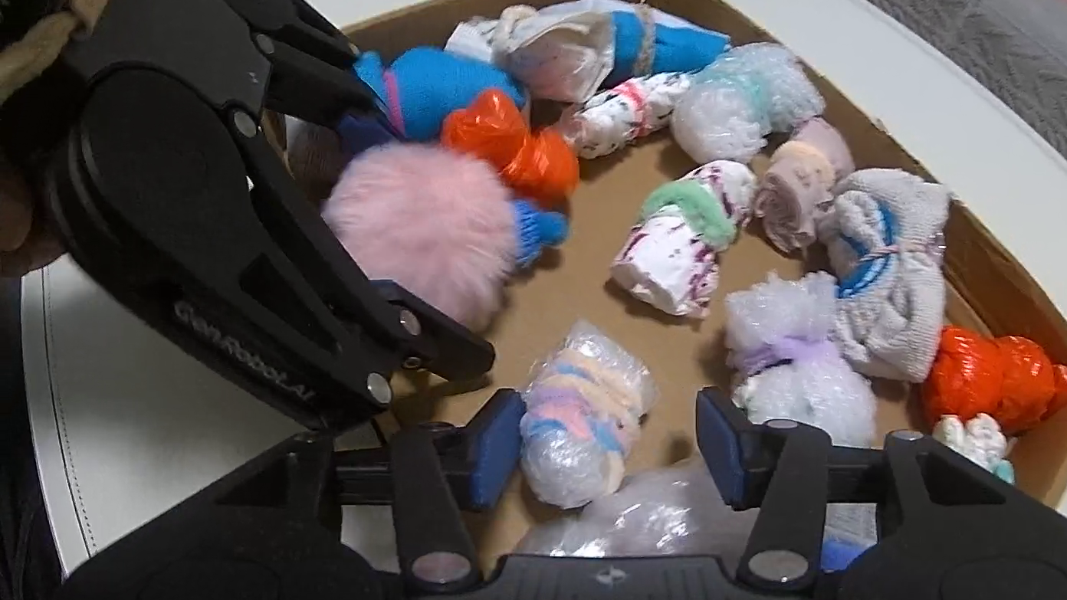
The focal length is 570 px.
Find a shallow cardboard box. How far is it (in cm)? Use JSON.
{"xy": [994, 295], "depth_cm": 19.7}
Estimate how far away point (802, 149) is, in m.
0.232
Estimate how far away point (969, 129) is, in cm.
32.8
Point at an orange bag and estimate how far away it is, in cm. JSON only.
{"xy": [538, 167], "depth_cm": 20.1}
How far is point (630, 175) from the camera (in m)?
0.250
